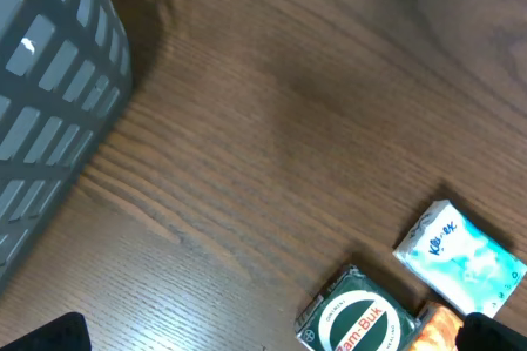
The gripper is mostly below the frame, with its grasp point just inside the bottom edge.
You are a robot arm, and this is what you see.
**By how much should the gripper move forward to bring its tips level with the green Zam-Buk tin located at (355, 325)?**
12.6 centimetres

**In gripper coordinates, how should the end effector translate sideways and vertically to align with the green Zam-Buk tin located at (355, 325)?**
right 5.8 centimetres, then down 11.9 centimetres

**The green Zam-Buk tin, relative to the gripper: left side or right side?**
right

